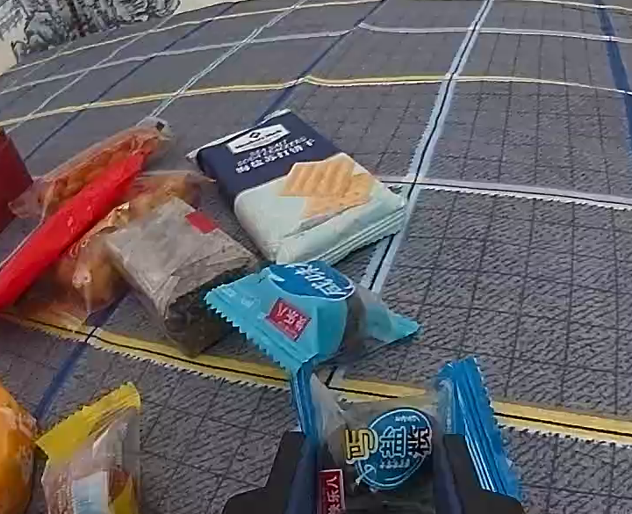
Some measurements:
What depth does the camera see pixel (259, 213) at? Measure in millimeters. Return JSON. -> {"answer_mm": 211}
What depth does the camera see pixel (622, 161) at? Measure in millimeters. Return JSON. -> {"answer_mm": 218}
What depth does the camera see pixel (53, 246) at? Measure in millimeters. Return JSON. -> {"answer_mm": 212}
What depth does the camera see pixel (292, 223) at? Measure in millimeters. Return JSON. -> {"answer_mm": 202}
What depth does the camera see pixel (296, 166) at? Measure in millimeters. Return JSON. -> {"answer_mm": 236}
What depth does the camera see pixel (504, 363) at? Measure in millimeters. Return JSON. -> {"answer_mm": 153}
